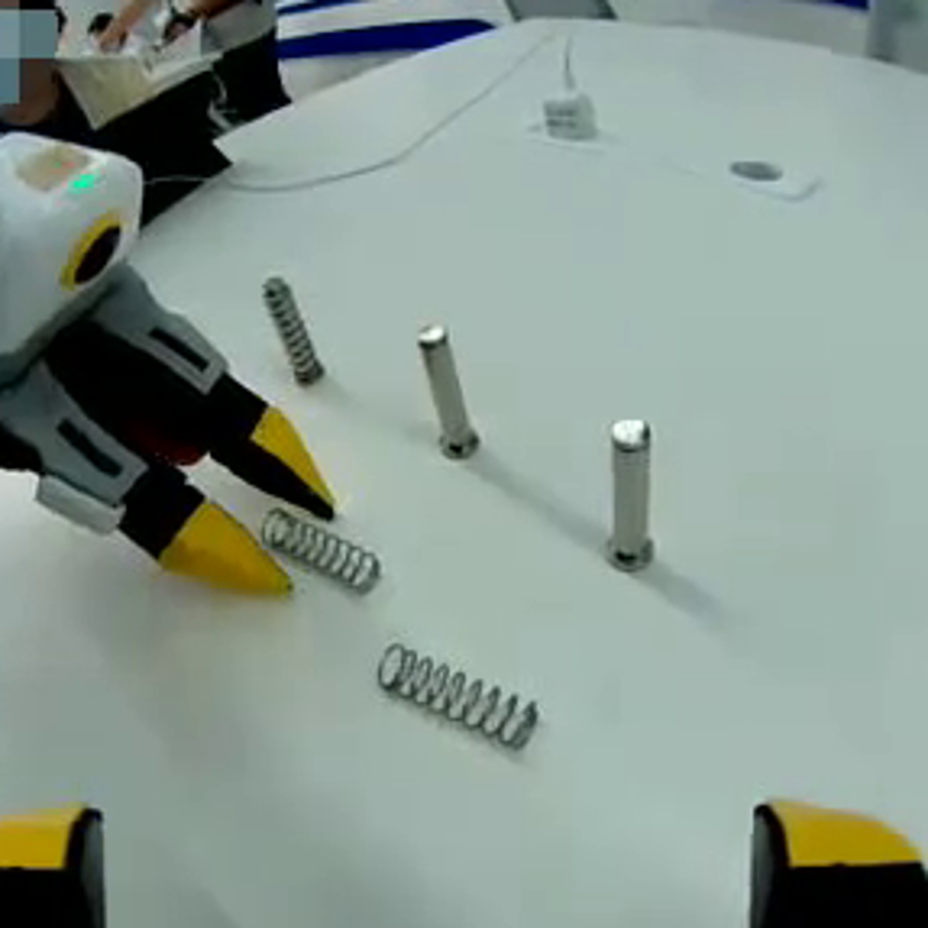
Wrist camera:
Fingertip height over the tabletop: 6 cm
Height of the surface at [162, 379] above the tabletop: 7 cm
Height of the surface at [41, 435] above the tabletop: 9 cm
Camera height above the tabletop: 19 cm
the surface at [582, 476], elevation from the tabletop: 0 cm
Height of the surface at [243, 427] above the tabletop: 5 cm
